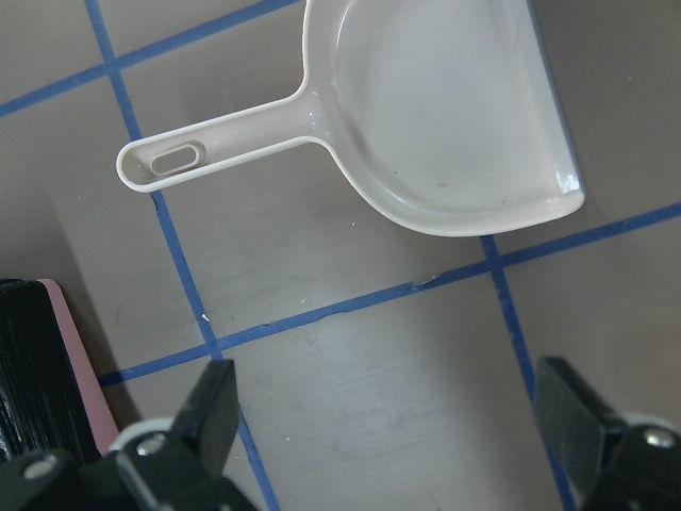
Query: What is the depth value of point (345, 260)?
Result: About 15.6 inches from the camera.
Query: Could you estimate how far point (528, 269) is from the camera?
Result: I'd estimate 15.1 inches.
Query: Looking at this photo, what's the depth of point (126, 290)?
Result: Estimated at 16.4 inches.
